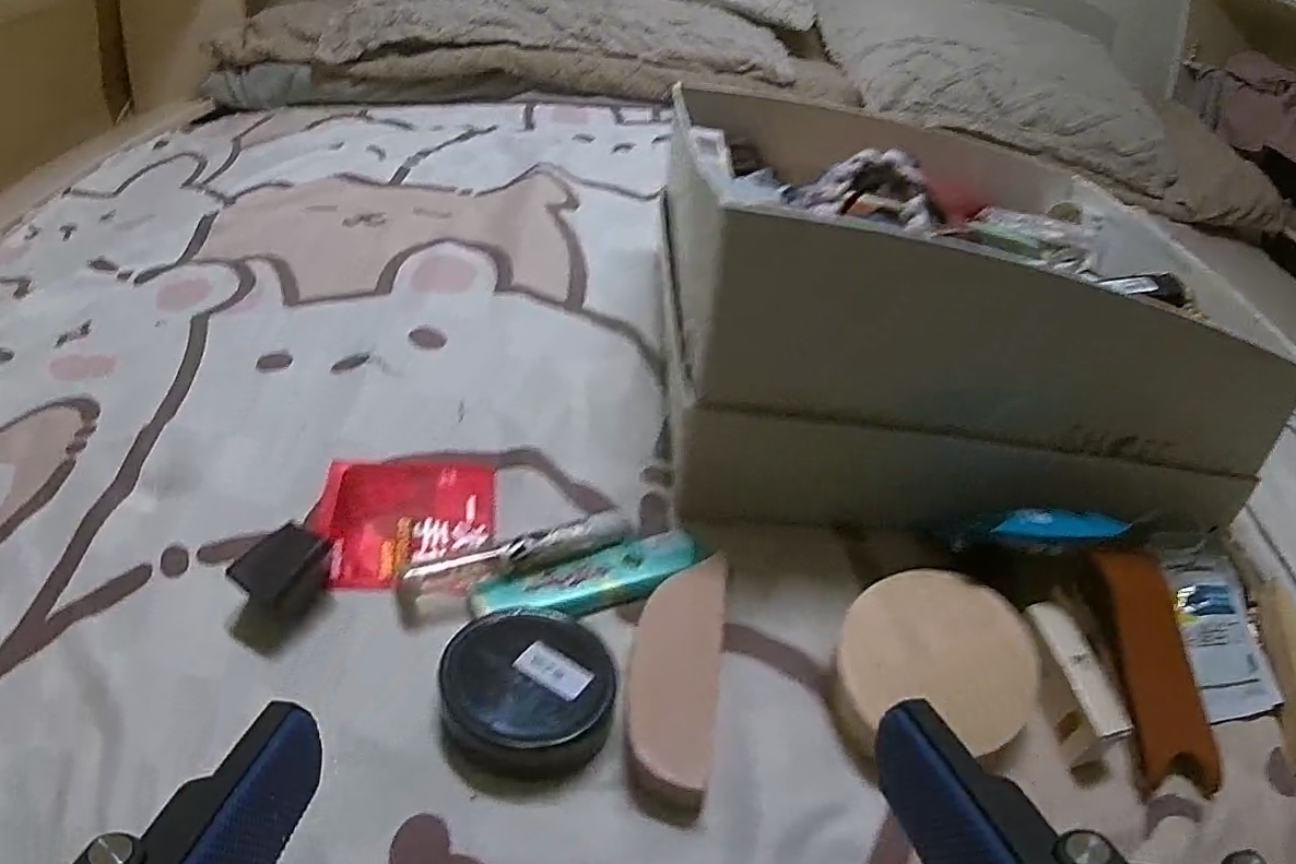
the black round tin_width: 4.6 cm.
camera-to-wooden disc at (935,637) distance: 18.0 cm.
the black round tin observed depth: 17.2 cm.
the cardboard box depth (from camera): 20.1 cm.
